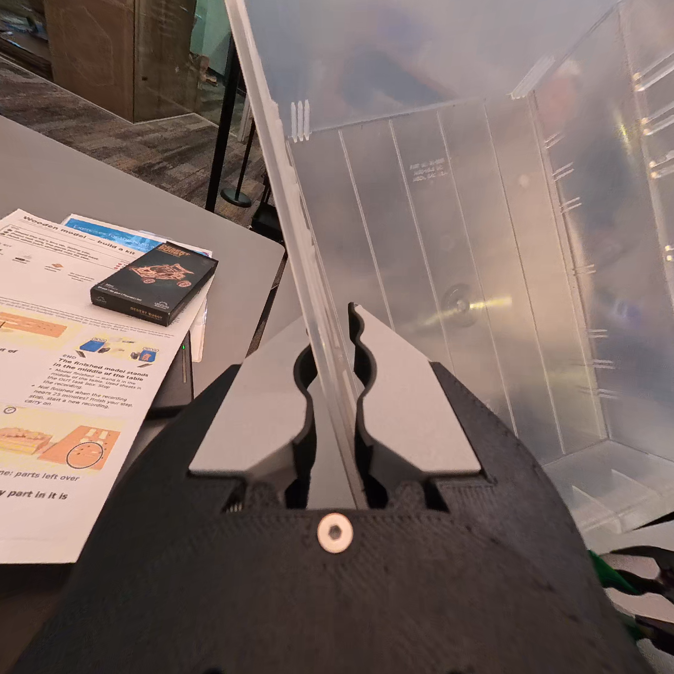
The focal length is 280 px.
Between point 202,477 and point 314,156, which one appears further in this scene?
point 314,156

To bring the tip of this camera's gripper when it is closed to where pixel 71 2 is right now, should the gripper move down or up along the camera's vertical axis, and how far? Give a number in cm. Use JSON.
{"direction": "up", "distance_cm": 230.3}

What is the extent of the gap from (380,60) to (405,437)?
223 millimetres

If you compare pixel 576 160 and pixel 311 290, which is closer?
pixel 311 290

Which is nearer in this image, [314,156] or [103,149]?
[314,156]

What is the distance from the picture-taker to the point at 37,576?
207 mm

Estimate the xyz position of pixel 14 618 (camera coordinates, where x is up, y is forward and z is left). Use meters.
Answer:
(-0.191, 0.192, 0.218)

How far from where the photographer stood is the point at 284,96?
0.556ft

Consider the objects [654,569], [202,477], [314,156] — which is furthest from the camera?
[654,569]

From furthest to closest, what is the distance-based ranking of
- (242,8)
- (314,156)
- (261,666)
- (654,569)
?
1. (654,569)
2. (314,156)
3. (242,8)
4. (261,666)

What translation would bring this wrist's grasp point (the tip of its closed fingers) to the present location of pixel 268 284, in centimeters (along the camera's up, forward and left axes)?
(9.3, 43.5, 14.3)

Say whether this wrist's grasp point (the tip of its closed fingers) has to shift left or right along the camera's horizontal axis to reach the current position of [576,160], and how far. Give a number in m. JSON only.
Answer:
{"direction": "right", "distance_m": 0.163}

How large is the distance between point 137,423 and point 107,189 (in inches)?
21.53

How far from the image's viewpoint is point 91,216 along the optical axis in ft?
1.607

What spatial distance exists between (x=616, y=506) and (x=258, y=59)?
0.297 metres

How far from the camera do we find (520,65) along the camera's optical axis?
18.7 centimetres

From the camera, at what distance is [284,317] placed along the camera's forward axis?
1.791 ft

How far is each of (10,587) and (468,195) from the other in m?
0.423

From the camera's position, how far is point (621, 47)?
0.165m

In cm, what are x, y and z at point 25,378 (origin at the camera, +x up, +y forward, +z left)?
(-3.8, 25.6, 28.2)

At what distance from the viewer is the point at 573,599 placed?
0.045 meters

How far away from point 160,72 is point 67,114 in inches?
39.96

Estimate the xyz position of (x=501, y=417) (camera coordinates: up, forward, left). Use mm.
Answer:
(-58, 204, -119)

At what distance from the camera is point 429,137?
192 mm

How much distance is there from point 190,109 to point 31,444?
14.392 ft

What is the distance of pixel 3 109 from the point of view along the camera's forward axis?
68.02 inches

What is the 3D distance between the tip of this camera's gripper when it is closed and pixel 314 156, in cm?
10.6
